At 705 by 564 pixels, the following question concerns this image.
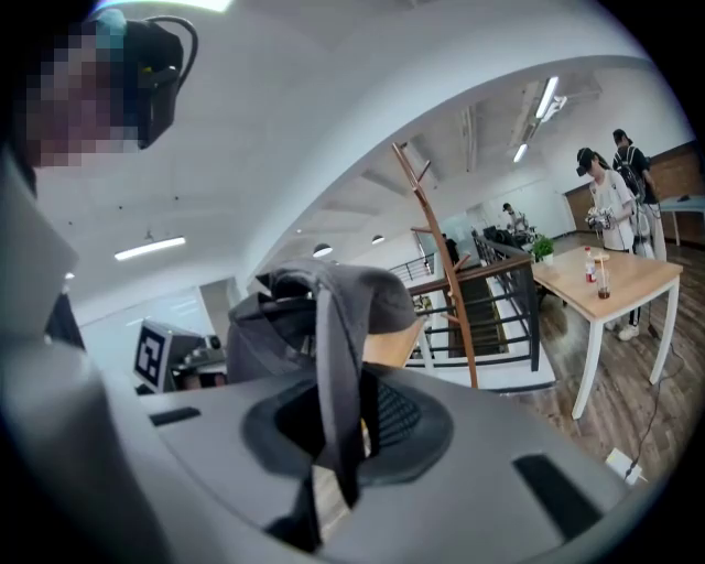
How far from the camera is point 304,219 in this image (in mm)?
1942

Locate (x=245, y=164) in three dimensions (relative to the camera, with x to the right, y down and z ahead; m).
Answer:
(-1.670, -1.819, 2.021)

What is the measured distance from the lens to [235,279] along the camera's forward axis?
3620mm

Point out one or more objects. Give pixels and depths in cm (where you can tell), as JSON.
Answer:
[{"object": "coat rack", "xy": [436, 232], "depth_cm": 58.0}, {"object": "cap", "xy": [321, 294]}]

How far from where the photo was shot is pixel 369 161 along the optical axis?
1.244 metres

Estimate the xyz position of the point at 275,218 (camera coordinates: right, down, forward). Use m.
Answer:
(-1.106, -0.908, 2.213)

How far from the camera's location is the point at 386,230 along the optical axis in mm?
6727

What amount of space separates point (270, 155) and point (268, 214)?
2.906ft

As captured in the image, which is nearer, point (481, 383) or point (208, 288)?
point (481, 383)

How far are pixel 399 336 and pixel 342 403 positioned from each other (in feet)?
3.383

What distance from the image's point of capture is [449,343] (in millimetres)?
3750

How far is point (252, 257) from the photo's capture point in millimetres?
3045

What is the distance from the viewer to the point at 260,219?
2.604 metres

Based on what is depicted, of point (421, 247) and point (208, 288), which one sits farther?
point (421, 247)

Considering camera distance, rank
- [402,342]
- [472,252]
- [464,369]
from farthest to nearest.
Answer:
[472,252], [464,369], [402,342]

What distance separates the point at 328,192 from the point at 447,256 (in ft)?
4.520

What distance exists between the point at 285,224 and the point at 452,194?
5.700 m

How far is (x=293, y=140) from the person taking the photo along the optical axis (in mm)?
1661
